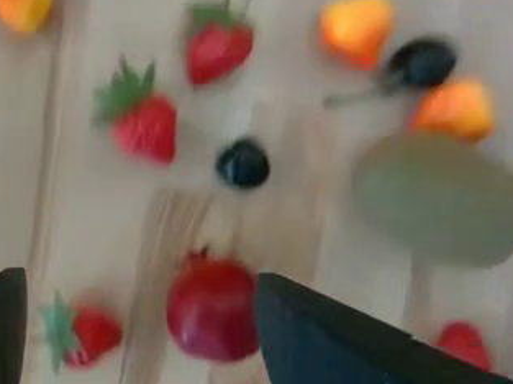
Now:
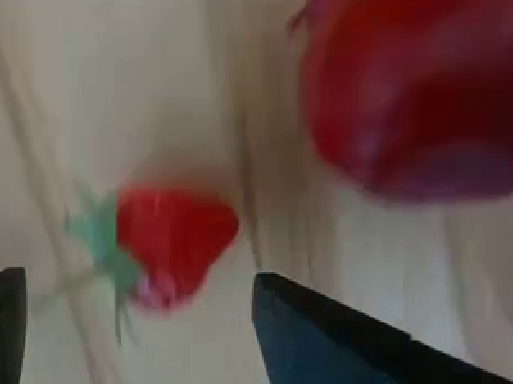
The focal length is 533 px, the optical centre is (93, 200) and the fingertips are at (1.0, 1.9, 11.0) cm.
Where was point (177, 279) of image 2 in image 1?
[91, 355]
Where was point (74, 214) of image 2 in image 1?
[47, 302]
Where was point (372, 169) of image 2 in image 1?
[184, 340]
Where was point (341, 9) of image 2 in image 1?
[191, 275]
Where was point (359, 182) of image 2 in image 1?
[178, 343]
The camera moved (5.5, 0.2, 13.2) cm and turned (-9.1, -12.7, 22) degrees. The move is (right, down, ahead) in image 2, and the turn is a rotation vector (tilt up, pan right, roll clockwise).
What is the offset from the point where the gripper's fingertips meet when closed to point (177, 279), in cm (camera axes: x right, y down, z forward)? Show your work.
In image 1: (91, 355)
Lens distortion: small
Without the rotation = (91, 355) rotated by (9.1, 12.7, -22) degrees = (250, 239)
Disparity in x = 250 - 177 = 73 px
Pixels from centre = 250 - 93 = 157 px
Depth = (focal length × move right - pixels from centre × move ahead) / disparity = (533 × 5.5 - 157 × 13.2) / 73 = (2931.5 - 2072.4) / 73 = 859.1 / 73 = 11.8 cm
Right of the camera = (x - centre x) × depth / focal length = (177 - 93) × 11.8 / 533 = 1.9 cm
Down from the camera = (y - centre y) × depth / focal length = (279 - 200) × 11.8 / 533 = 1.7 cm
From the fingertips = (right, down, depth) - fingertips = (1.9, 1.7, 11.8) - (1.0, 1.9, 11.0) = (0.9, -0.2, 0.8) cm
Between the fingers? maybe
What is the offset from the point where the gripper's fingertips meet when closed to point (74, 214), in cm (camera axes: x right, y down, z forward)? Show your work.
In image 1: (47, 302)
Lens distortion: small
Without the rotation = (47, 302) rotated by (9.1, 12.7, -22) degrees = (188, 206)
Disparity in x = 188 - 74 = 114 px
Pixels from centre = 188 - 93 = 95 px
Depth = (focal length × move right - pixels from centre × move ahead) / disparity = (533 × 5.5 - 95 × 13.2) / 114 = (2931.5 - 1254) / 114 = 1677.5 / 114 = 14.7 cm
Right of the camera = (x - centre x) × depth / focal length = (74 - 93) × 14.7 / 533 = -0.5 cm
Down from the camera = (y - centre y) × depth / focal length = (214 - 200) × 14.7 / 533 = 0.4 cm
From the fingertips = (right, down, depth) - fingertips = (-0.5, 0.4, 14.7) - (1.0, 1.9, 11.0) = (-1.5, -1.5, 3.7) cm
Between the fingers? no
